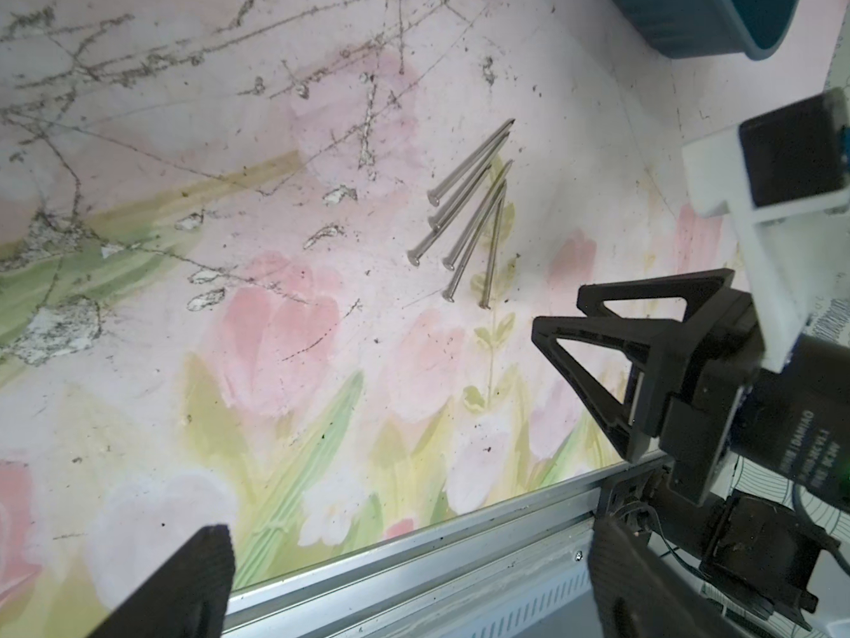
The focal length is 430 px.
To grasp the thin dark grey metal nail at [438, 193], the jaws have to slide right.
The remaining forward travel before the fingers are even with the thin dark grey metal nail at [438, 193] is 6.8 inches.
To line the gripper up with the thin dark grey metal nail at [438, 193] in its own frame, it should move 0.6 inches to the right and 1.3 inches up.
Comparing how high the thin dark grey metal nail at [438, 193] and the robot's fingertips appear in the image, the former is higher.
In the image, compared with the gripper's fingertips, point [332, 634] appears lower.
